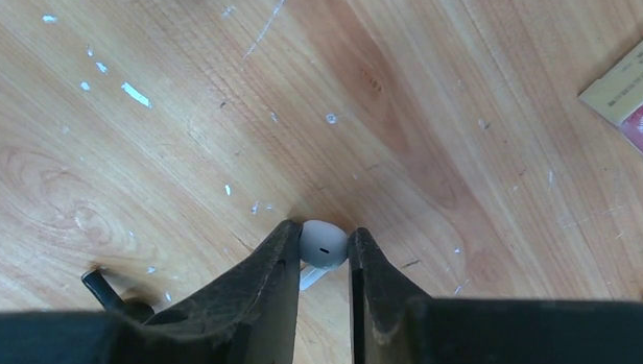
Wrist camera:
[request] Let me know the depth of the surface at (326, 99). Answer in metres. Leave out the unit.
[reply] 0.126
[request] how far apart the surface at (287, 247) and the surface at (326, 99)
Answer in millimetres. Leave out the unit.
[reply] 42
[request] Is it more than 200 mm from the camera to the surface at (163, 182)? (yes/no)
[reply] No
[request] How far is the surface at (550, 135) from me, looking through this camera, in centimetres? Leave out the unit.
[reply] 13.3
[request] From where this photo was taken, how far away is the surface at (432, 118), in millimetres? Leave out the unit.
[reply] 130
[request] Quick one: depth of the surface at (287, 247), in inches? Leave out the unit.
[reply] 4.7
